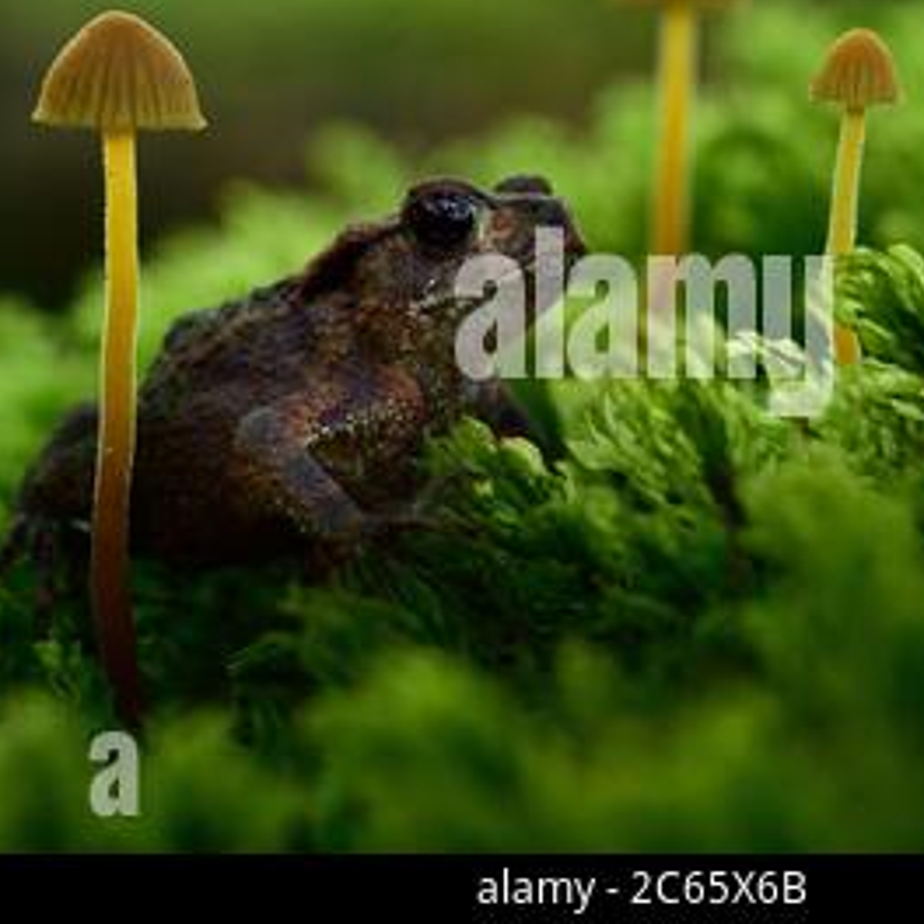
**Question:** gripper aperture needed for the mushroom stem at x=120, y=425? [cm]
**Answer:** 0.2 centimetres, roughly.

**Question:** Depth reading at the brown toad at x=309, y=390? [cm]
**Answer:** Maybe 18.0 centimetres.

**Question:** How long is the brown toad at x=309, y=390 at its longest point? [cm]
**Answer:** I'd say 3.9 centimetres.

**Question:** How much jaw opening does the brown toad at x=309, y=390 require? [cm]
**Answer:** 1.7 centimetres, roughly.

**Question:** how long the mushroom stem at x=120, y=425 in real life
[cm]
**Answer:** It measures roughly 3.5 centimetres.

**Question:** Whats the length of the small mushroom at x=117, y=110
[cm]
**Answer:** Probably 4.0 centimetres.

**Question:** For this image, determine the depth of the mushroom cap at x=120, y=78. [cm]
**Answer:** It's 16.8 centimetres away.

